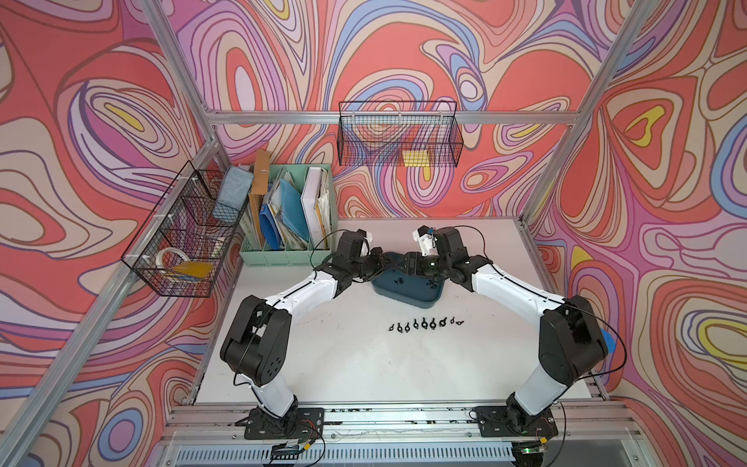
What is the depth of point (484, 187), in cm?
116.0
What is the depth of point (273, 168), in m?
1.051
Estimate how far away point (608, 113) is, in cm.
82.2
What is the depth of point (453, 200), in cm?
120.1
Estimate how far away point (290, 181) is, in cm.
104.5
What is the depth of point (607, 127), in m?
0.828
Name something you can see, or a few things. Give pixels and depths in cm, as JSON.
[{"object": "blue folder", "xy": [293, 213], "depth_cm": 96.0}, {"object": "brown cardboard folder", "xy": [261, 184], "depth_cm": 87.4}, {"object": "grey blue sponge pad", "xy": [235, 185], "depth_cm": 82.4}, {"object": "yellow sticky note pad", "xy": [421, 160], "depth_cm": 84.4}, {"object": "green plastic file organizer", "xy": [293, 225], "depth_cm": 96.9}]
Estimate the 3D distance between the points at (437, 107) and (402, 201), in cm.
39.3
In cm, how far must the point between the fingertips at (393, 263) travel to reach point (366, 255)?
10.4
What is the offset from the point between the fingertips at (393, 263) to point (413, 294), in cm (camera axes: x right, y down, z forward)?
7.2, 11.0, 7.3
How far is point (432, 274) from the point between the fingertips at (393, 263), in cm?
15.2
